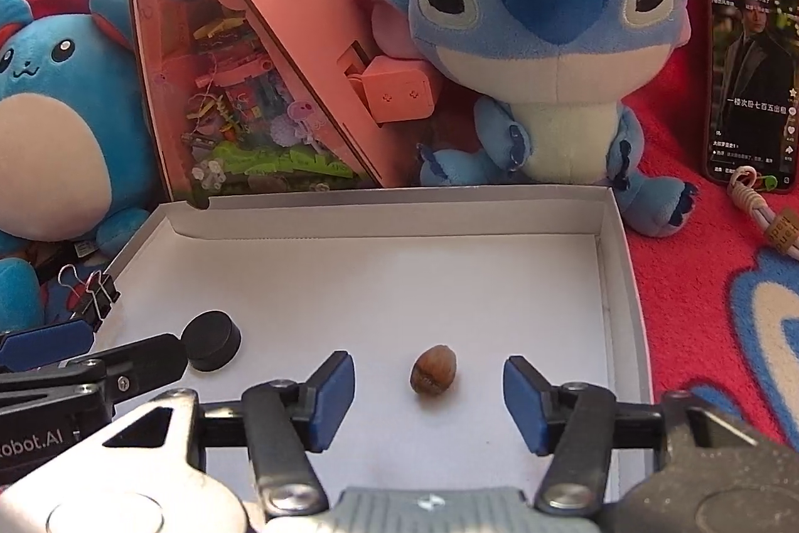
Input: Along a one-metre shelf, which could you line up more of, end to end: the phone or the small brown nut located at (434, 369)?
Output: The small brown nut
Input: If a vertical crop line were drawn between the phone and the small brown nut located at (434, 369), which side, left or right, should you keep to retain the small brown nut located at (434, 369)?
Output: Left
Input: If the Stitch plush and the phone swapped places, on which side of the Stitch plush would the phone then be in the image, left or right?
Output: Left
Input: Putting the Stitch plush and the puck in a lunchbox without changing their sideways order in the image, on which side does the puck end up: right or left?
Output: Left
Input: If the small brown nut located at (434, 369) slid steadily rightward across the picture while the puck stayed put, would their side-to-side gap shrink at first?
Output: No
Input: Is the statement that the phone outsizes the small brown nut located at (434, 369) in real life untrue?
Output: No
